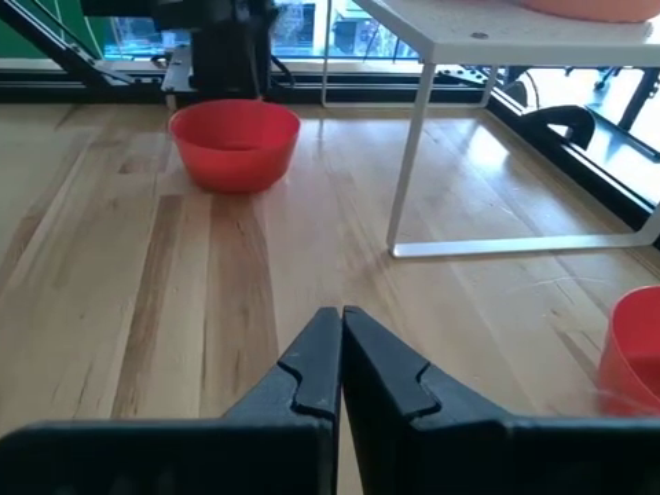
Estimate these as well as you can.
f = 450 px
### Determine if the end effector, advanced 80 centimetres along its pointing direction, would still be short of the red mini bowl located at (x=235, y=135). Return a boolean.
False

### To center the gripper on the red mini bowl located at (x=235, y=135), go left or right?
left

### Give the up/down error between the gripper's forward axis and the red mini bowl located at (x=235, y=135), measured in the wrist camera view. [cm]
up: 0.5

